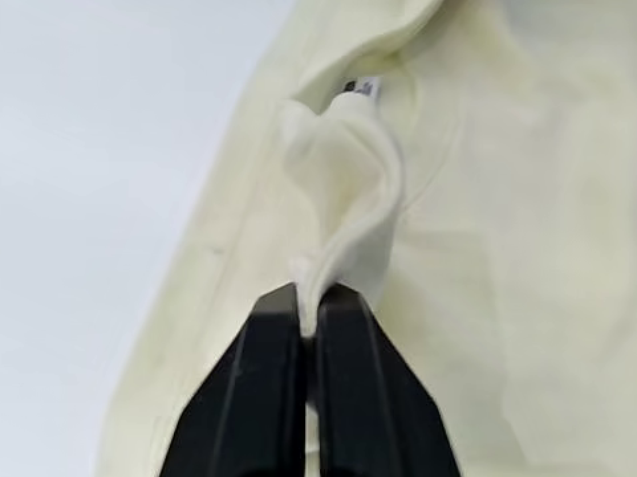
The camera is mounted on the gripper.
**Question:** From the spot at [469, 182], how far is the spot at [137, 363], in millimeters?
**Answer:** 150 mm

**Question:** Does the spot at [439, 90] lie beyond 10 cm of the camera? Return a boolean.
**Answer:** true

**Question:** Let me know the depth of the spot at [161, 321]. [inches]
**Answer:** 6.1 in

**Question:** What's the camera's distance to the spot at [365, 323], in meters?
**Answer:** 0.068 m

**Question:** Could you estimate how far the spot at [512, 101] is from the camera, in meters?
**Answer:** 0.186 m

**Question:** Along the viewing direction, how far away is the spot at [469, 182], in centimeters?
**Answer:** 17.0 cm

